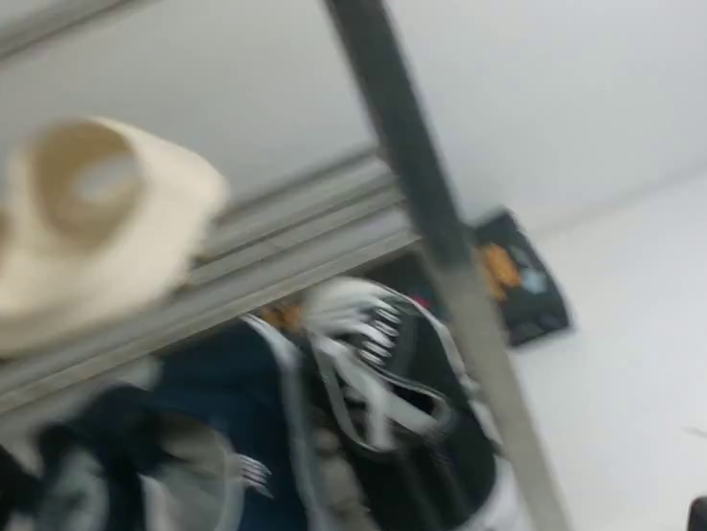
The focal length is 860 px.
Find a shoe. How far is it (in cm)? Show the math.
Pixel: (394, 386)
Edges: (344, 449), (475, 387)
Span in pixels = √((475 − 344)² + (449 − 387)²) = 145 px
Actual span ≈ 7.0 cm
Distance from the camera = focal length × actual span / span in pixels = 860 × 7.0 / 145 = 41.5 cm
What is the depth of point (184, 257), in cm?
41.9
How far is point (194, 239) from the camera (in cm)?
42.7
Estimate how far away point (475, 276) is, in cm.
37.2
